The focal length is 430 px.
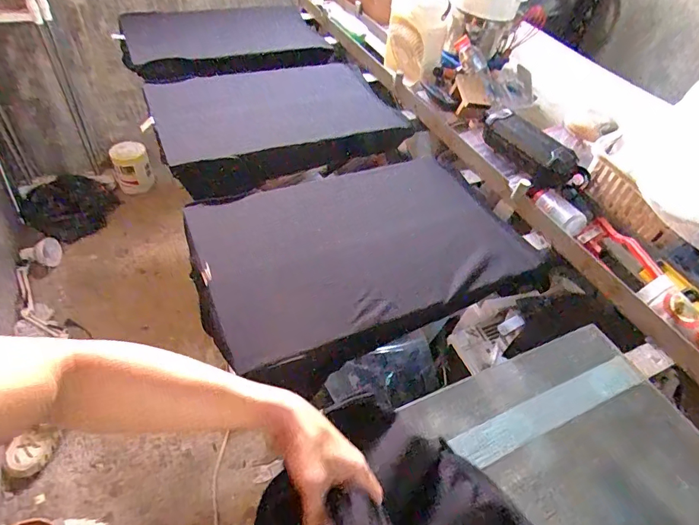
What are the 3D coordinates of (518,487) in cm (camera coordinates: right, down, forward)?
(39.8, 53.1, 101.5)

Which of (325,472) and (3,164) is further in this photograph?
(3,164)

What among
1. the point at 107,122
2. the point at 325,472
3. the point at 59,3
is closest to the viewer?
the point at 325,472

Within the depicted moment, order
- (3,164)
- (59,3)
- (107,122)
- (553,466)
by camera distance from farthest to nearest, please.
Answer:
(107,122), (3,164), (59,3), (553,466)

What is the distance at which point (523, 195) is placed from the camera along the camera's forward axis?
97.5 centimetres

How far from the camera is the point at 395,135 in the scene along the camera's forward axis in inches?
48.46

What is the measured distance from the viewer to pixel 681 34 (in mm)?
1798

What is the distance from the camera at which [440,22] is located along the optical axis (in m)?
1.17

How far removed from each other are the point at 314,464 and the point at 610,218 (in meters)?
0.85

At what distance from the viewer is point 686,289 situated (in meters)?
0.80

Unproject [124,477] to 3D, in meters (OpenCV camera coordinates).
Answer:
(-0.675, 0.646, 1.292)

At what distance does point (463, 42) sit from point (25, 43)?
150.9cm

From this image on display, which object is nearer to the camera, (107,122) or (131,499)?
(131,499)

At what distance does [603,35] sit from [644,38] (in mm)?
221

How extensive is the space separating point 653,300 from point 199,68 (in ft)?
4.10

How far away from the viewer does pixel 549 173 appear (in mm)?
953

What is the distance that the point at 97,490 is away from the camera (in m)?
1.26

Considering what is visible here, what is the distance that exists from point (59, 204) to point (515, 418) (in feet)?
6.87

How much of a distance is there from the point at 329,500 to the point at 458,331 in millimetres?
930

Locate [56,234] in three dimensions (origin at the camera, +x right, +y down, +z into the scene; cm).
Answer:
(-132.2, -12.7, 194.2)

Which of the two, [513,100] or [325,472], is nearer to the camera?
[325,472]

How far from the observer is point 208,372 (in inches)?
16.98

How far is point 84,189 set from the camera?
1.96 meters
